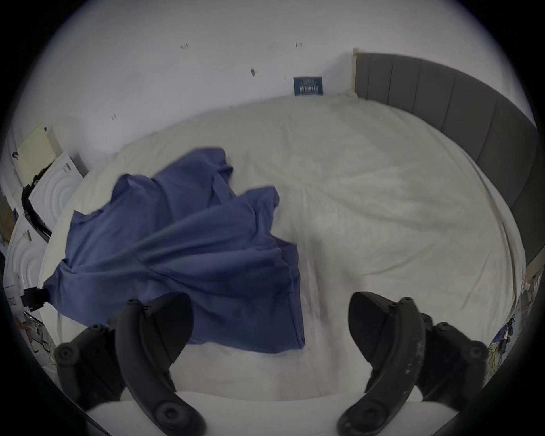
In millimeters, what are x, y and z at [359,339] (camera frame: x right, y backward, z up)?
(50, -67, -70)

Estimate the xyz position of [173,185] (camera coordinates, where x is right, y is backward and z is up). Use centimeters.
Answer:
(-16.8, -23.7, 5.6)

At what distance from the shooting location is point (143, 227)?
0.654 ft

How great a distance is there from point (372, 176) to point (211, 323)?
294mm

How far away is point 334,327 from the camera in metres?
0.118

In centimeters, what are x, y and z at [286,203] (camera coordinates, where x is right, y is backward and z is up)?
(1.8, -21.0, 1.9)

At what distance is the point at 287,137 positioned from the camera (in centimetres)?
32.8

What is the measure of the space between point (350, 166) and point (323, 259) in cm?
17.4

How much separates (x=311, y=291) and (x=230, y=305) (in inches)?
3.15

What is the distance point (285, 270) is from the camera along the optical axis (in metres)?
0.150

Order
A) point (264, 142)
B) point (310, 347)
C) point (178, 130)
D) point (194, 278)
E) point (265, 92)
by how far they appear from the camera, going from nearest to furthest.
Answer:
1. point (310, 347)
2. point (194, 278)
3. point (264, 142)
4. point (178, 130)
5. point (265, 92)

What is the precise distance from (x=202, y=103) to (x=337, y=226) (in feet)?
3.236

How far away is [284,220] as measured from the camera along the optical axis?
194 millimetres

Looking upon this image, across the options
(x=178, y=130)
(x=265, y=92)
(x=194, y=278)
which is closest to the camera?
(x=194, y=278)

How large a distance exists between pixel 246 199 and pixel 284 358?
18.5 cm

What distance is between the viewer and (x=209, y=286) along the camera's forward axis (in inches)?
5.86

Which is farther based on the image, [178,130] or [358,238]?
[178,130]

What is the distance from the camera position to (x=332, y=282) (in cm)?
14.4

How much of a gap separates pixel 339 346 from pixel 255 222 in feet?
0.529

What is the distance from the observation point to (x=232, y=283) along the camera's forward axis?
0.150 m

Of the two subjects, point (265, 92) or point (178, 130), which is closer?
point (178, 130)

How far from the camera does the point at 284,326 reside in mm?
124

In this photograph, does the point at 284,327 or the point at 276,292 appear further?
the point at 276,292
